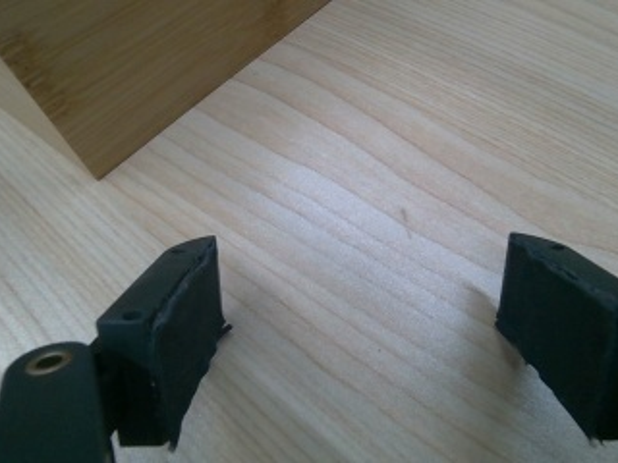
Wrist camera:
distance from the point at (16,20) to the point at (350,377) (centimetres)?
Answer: 10.5 cm or so.
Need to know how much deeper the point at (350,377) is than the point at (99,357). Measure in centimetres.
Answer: 3.5 cm.
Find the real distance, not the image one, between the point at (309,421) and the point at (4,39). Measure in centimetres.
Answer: It comes to 10.4 cm.
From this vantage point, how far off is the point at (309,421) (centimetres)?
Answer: The point at (309,421) sits about 9.2 cm away.
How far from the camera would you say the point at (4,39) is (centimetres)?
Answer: Roughly 9.0 cm from the viewpoint.
